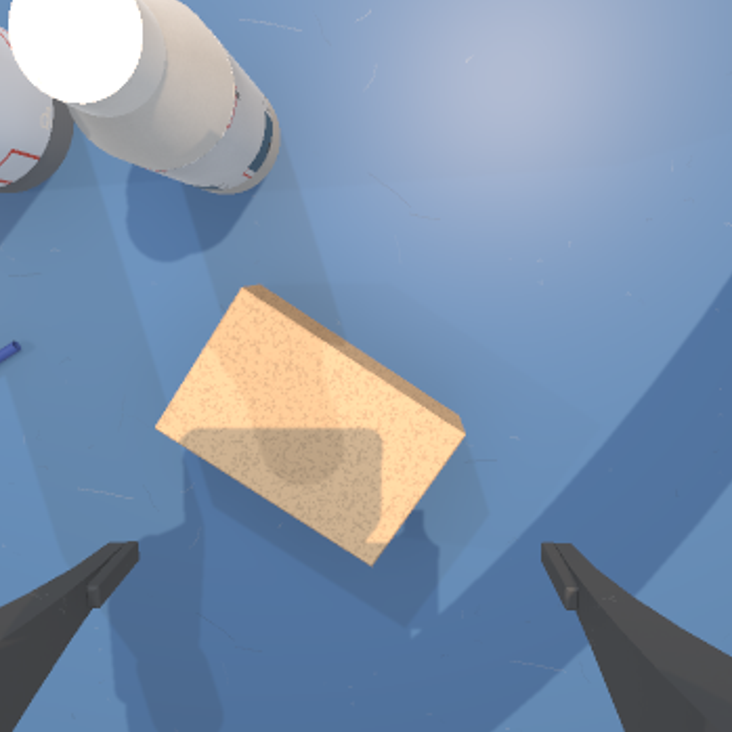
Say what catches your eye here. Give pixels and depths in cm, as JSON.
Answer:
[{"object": "box", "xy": [311, 422], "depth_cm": 23.2}, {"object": "bottle", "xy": [143, 76], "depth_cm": 14.2}]

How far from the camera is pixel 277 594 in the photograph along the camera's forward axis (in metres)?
0.279

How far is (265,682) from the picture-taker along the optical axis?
28.6 cm

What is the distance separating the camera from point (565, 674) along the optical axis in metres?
0.277

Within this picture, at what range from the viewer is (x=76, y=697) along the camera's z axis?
29.4 centimetres

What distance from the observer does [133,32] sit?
5.33 inches

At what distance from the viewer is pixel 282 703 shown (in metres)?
0.288

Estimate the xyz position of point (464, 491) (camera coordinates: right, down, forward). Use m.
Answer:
(0.043, 0.054, 0.265)

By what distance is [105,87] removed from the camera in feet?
0.452

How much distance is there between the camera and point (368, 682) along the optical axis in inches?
11.15

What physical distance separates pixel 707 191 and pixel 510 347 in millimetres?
98

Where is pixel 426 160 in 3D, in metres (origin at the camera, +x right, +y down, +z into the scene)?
(0.025, -0.082, 0.244)
